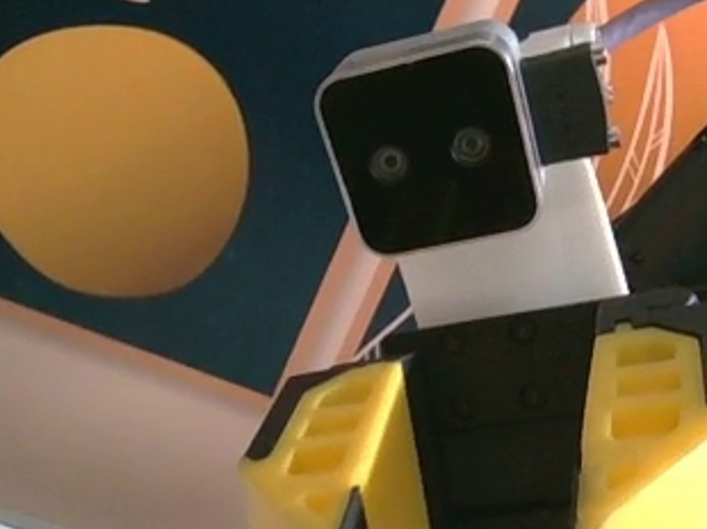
**I need to know which is nearer the camera, the spot at pixel <678, 242> or the spot at pixel <491, 235>.**
The spot at pixel <491, 235>.

**I need to know which is nearer the camera, the spot at pixel <464, 345> or the spot at pixel <137, 190>.**
The spot at pixel <464, 345>.

**I need to know which is nearer the camera, the spot at pixel <115, 126> or the spot at pixel <671, 279>.**
The spot at pixel <671, 279>.

**does the spot at pixel <423, 491> sit further than 85 mm away from the lens**
Yes.

**Measure the spot at pixel <671, 279> to the spot at pixel <137, 190>, straight line. In millimeters, please.**
428 mm.

**What is the direct line distance between the spot at pixel <678, 242> and the spot at pixel <464, 345> (millimeters)?**
93 mm.

